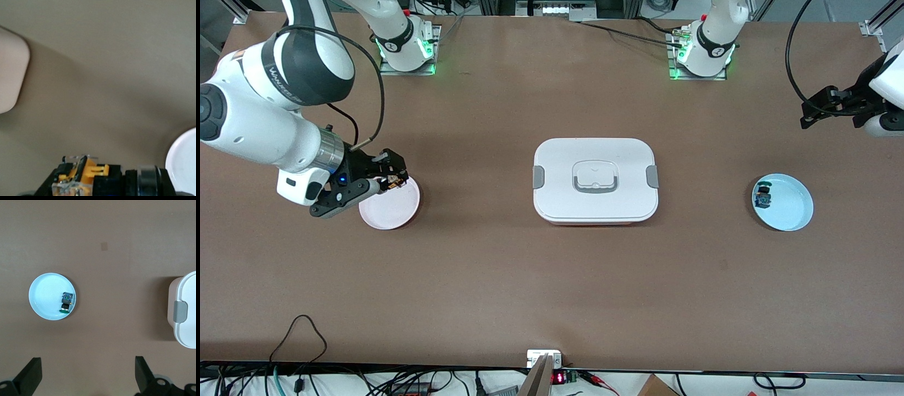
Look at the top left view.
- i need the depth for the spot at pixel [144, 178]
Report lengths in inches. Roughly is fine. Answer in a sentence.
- The distance between the lens and the spot at pixel [144, 178] is 5 inches.
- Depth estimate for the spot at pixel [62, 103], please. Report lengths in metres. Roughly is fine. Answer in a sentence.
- Relative to the camera, the spot at pixel [62, 103] sits at a depth of 0.52 metres.
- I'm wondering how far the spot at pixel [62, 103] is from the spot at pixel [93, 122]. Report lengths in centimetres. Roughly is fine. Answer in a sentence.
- The estimated distance from the spot at pixel [62, 103] to the spot at pixel [93, 122] is 9 centimetres.
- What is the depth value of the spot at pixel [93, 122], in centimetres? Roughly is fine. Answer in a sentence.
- The spot at pixel [93, 122] has a depth from the camera of 49 centimetres.
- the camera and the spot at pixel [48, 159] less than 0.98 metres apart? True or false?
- true
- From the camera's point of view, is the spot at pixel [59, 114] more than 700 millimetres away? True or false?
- false
